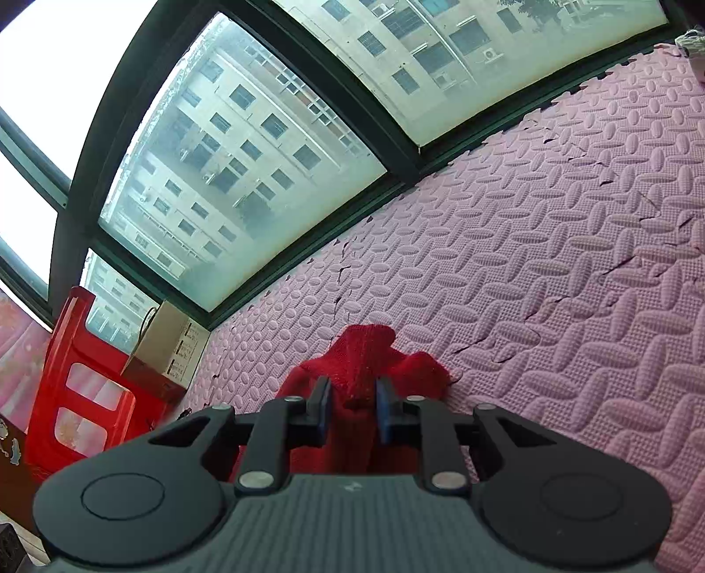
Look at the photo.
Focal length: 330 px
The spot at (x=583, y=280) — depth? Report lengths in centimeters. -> Around 16.6 cm.
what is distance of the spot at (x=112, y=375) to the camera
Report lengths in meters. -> Around 0.625 m.
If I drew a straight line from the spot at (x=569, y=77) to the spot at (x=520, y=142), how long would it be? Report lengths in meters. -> Around 0.174 m.
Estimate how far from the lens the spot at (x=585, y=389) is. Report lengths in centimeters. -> Around 13.2 cm.
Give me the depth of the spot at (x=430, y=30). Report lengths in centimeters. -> Around 31.4 cm.
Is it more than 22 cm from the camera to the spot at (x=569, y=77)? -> Yes.
